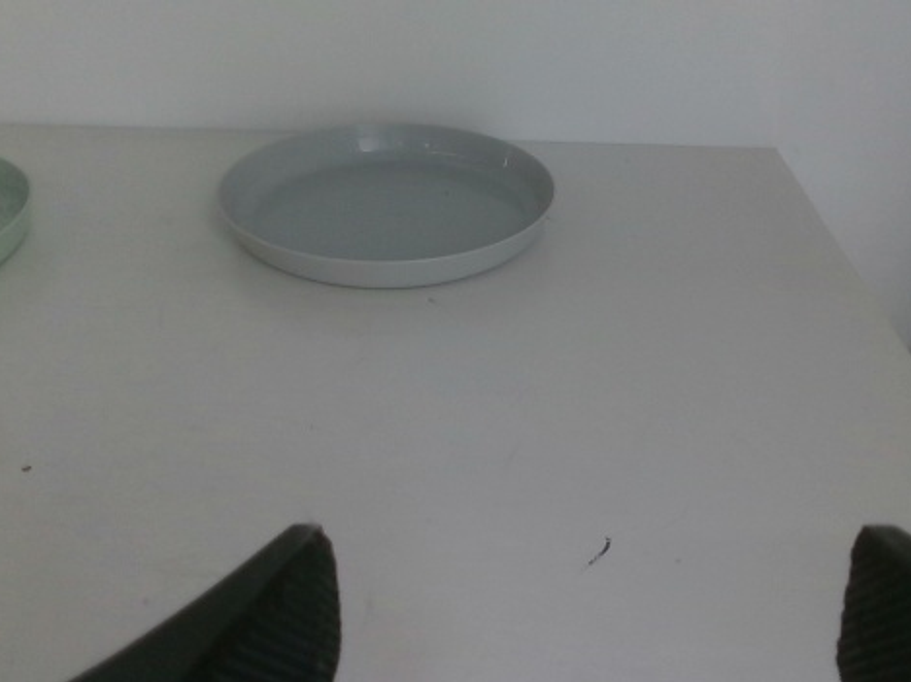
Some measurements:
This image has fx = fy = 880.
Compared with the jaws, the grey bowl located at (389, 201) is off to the left.
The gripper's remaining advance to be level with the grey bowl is 426 millimetres.
